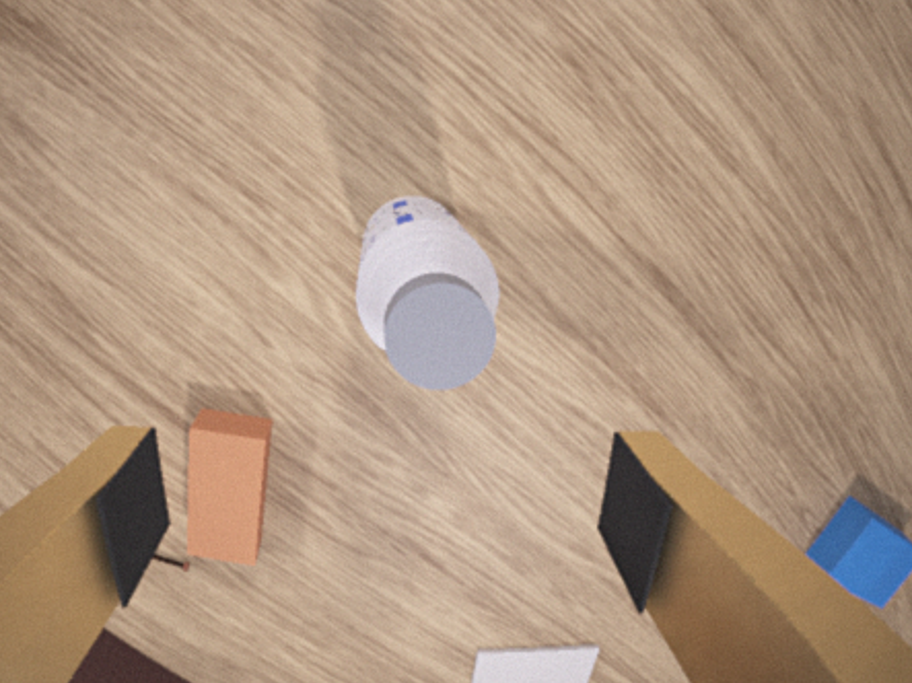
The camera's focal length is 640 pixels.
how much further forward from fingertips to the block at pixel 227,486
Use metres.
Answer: 0.176 m
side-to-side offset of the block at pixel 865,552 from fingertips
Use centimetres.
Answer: Right by 33.5 cm
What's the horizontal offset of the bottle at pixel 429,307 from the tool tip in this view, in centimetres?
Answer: Right by 1.1 cm
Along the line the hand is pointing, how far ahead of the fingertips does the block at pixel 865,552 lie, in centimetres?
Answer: 17.7 cm
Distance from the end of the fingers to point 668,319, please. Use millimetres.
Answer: 253 mm
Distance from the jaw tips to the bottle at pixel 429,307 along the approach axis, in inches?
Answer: 2.1 in
